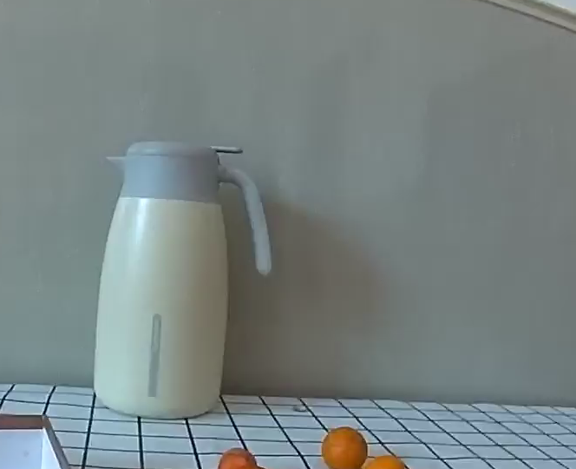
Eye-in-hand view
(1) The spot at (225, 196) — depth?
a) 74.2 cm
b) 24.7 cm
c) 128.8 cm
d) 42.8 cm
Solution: a
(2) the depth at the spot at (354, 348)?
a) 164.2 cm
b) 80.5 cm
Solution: b
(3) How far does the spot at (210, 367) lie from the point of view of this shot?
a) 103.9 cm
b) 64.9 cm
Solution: b
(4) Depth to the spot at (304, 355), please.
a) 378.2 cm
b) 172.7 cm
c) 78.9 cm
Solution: c
